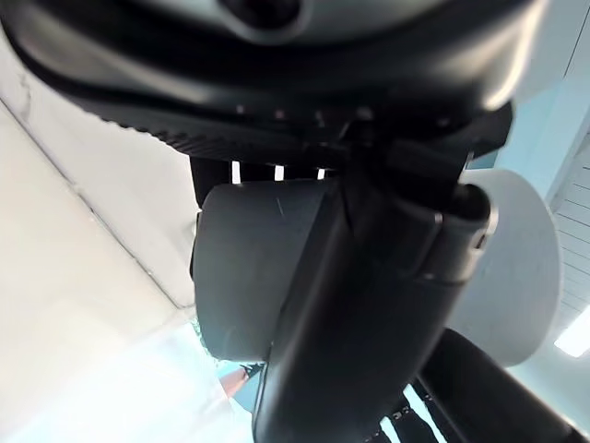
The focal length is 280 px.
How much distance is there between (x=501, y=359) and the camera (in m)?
0.100

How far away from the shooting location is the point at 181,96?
47mm

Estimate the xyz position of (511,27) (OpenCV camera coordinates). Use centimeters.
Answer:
(3.0, -3.0, 4.1)

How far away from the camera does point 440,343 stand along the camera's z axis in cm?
8.0

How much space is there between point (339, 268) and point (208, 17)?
0.045 m

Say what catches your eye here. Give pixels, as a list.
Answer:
- mug (241, 268)

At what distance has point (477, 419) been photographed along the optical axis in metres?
0.070

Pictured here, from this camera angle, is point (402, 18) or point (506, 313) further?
point (506, 313)

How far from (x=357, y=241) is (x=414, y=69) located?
0.096ft

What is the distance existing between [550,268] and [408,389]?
63mm

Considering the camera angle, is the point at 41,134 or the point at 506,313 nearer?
the point at 506,313

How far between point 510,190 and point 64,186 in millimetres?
665

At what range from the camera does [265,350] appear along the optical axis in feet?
0.288

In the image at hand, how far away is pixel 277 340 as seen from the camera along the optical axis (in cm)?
7.2

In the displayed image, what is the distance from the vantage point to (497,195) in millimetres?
99

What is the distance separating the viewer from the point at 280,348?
6.7 centimetres

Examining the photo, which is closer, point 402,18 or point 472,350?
point 402,18

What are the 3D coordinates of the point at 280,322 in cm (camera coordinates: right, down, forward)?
(-0.7, 2.4, 7.5)
